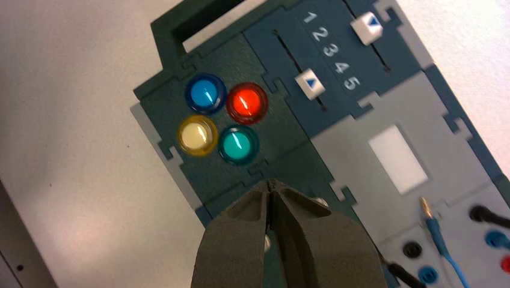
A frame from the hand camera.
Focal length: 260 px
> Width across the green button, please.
0.8 in
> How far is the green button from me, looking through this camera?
7.7 in
